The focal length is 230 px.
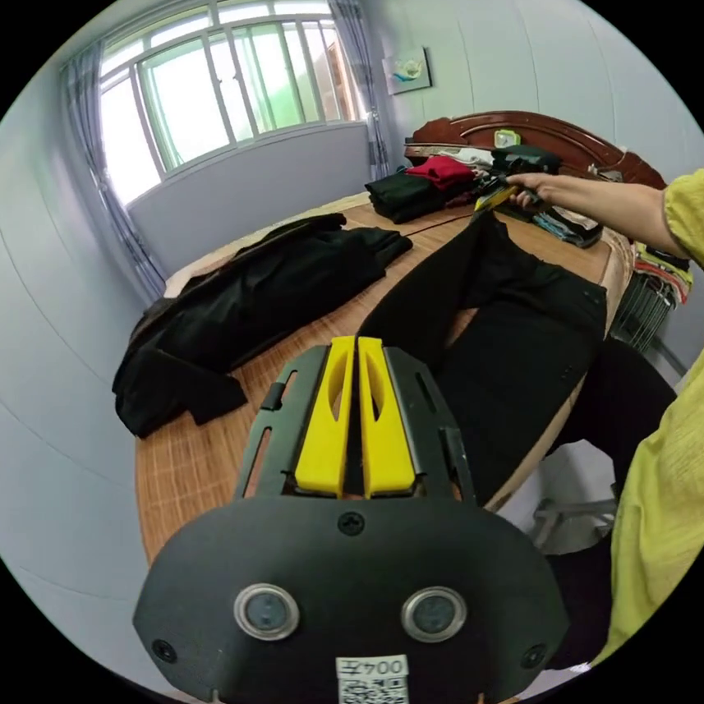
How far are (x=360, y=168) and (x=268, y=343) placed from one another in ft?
7.539

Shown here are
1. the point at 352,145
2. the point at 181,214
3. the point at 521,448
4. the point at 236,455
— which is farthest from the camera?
the point at 352,145

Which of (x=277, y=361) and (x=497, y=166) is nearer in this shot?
(x=277, y=361)

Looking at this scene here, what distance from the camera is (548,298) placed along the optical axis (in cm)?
45.4

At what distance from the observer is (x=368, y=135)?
66.80 inches

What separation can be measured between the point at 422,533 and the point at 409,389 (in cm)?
5.4

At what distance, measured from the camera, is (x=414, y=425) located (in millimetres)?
77

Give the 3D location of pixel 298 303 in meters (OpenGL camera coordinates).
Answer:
(-0.130, 0.117, -0.548)

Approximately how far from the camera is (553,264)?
1.928 feet

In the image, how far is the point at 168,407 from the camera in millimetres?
402

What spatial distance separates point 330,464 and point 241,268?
0.612 metres

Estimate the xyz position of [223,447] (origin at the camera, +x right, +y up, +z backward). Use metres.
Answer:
(-0.241, -0.181, -0.380)

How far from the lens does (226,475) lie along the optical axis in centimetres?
34.1

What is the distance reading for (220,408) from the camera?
0.427 metres

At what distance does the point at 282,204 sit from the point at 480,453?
2.236 meters

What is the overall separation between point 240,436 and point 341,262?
486mm

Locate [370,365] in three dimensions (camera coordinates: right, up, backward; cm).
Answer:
(0.8, -0.6, -10.6)

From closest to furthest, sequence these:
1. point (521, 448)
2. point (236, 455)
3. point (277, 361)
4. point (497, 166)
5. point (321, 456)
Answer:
point (321, 456) → point (521, 448) → point (236, 455) → point (277, 361) → point (497, 166)

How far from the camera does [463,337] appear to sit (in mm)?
442

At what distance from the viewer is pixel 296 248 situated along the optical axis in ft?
1.996

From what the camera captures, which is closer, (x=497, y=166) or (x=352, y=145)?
(x=497, y=166)

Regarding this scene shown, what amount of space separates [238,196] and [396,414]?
218.6cm

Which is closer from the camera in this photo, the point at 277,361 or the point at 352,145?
the point at 277,361
